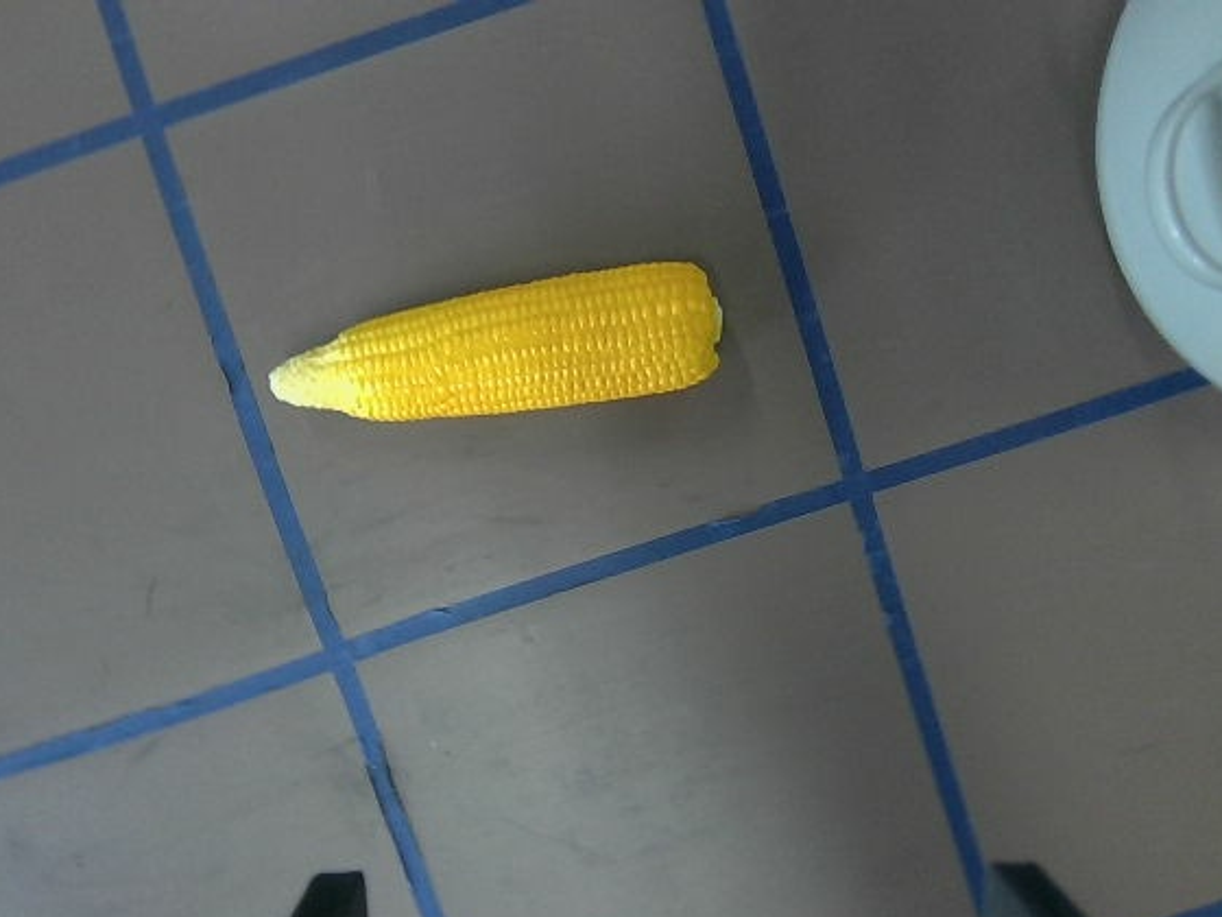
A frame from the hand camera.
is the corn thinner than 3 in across yes
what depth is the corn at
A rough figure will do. 15 in
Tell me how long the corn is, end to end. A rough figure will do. 7 in
